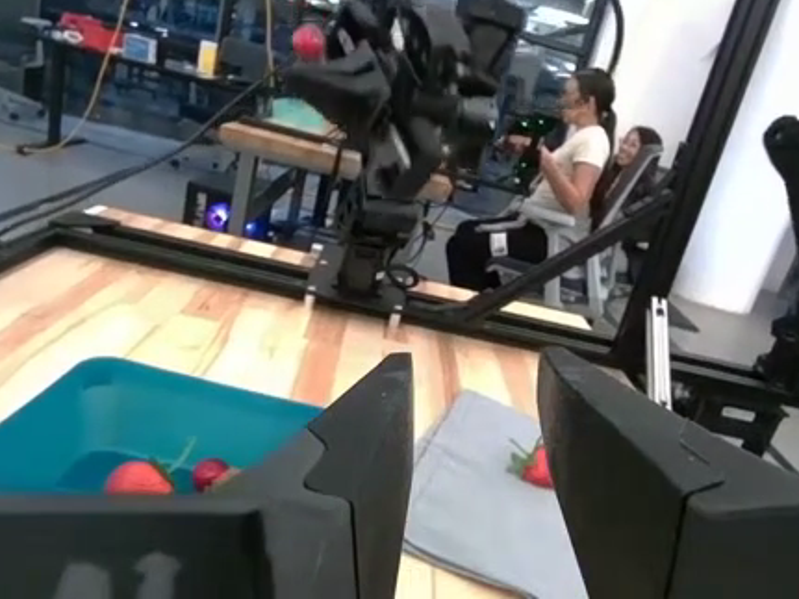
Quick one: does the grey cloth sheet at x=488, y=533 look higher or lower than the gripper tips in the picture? lower
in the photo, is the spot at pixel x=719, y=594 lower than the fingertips yes
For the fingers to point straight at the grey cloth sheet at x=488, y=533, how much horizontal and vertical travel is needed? right 39 millimeters, down 262 millimeters
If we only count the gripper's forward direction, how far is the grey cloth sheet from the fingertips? 237 millimeters
